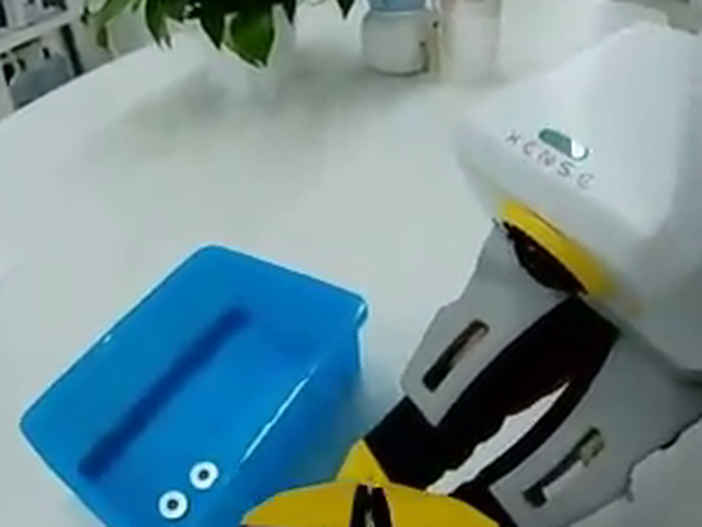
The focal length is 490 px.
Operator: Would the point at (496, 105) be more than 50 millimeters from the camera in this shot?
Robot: yes
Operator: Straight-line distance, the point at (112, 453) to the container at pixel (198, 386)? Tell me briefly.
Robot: approx 69 millimeters
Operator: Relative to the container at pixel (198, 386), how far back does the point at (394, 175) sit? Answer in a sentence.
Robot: It's 171 millimeters farther away.
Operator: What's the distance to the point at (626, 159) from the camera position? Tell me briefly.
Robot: Approximately 67 millimeters.
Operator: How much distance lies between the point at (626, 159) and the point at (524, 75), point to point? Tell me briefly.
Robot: approx 668 millimeters
